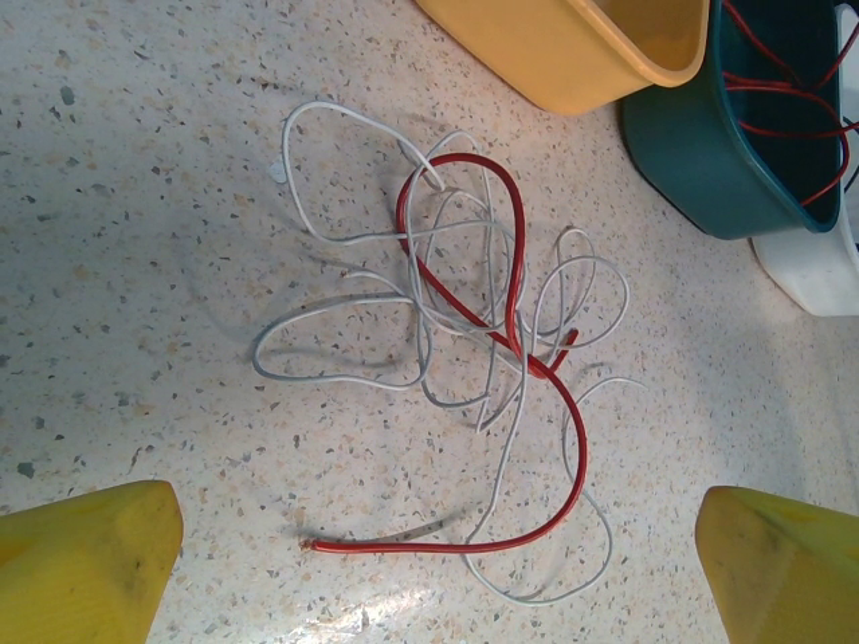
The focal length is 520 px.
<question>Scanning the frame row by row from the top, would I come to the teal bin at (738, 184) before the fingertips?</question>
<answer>yes</answer>
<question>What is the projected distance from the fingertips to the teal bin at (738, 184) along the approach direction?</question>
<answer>roughly 0.228 meters</answer>
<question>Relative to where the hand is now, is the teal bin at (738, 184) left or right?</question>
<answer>right</answer>
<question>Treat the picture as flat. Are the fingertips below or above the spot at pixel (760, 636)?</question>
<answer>above</answer>
